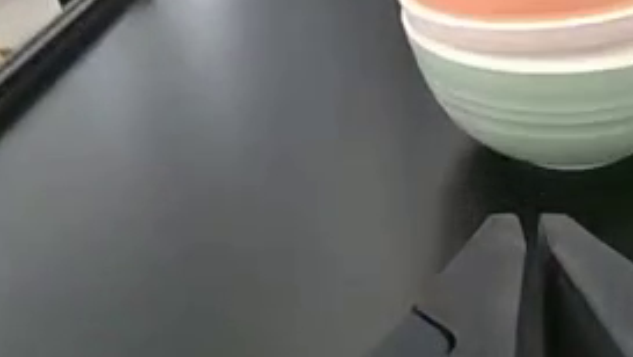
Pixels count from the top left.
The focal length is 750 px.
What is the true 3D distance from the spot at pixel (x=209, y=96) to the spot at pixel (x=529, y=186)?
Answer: 221 millimeters
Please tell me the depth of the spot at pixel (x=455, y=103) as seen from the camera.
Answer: 299 millimeters
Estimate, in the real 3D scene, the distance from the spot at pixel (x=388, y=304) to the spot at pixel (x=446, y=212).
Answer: 59 millimeters
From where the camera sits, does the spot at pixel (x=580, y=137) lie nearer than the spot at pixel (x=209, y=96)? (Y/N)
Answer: Y
